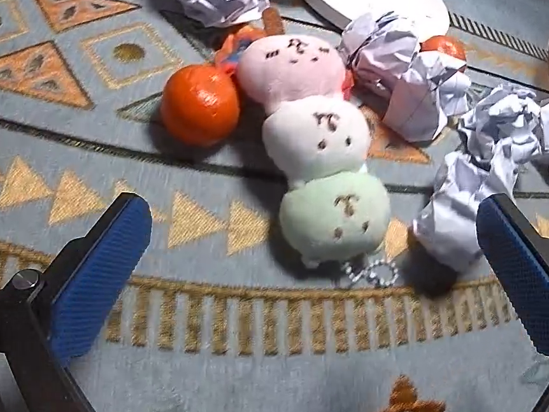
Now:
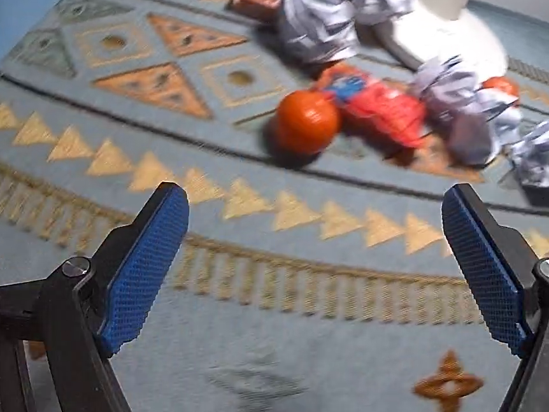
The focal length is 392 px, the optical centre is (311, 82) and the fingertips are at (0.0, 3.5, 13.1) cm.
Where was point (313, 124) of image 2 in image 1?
[209, 106]
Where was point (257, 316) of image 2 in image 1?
[156, 360]
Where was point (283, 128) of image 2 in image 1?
[172, 114]
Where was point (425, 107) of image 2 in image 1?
[353, 76]
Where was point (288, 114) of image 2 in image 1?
[177, 95]
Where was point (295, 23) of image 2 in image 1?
out of view
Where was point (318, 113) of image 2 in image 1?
[214, 91]
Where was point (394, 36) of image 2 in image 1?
out of view
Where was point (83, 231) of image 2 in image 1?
out of view
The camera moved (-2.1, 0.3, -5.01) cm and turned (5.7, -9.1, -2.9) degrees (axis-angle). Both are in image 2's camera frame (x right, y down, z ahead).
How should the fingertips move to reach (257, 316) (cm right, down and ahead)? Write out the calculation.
Same point in image 1: (156, 360)
Lens distortion: too large to triangulate
Estimated depth ≈ 15.9 cm
Right of the camera ≈ -2.5 cm
Down from the camera ≈ 11.0 cm
From the fingertips = (right, down, depth) - fingertips = (-2.5, 11.0, 15.9) - (0.0, 3.5, 13.1) = (-2.5, 7.5, 2.8) cm
Between the fingers? no
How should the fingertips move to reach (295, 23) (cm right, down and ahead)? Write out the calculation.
Same point in image 1: out of view, so can't triangulate
Estimated depth ≈ 28.5 cm
Right of the camera = (x - centre x) × depth / focal length = (295 - 311) × 28.5 / 392 = -1.2 cm
Down from the camera = (y - centre y) × depth / focal length = (23 - 82) × 28.5 / 392 = -4.3 cm
From the fingertips = (right, down, depth) - fingertips = (-1.2, -4.3, 28.5) - (0.0, 3.5, 13.1) = (-1.2, -7.8, 15.4) cm
Between the fingers? no
